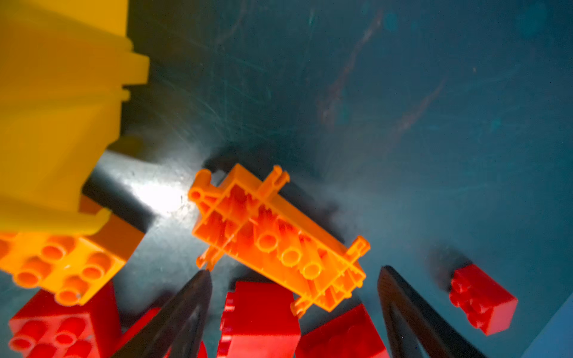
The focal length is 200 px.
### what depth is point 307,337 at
Roughly 162 mm.

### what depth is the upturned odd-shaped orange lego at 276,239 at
Roughly 97 mm.

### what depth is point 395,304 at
Roughly 81 mm.

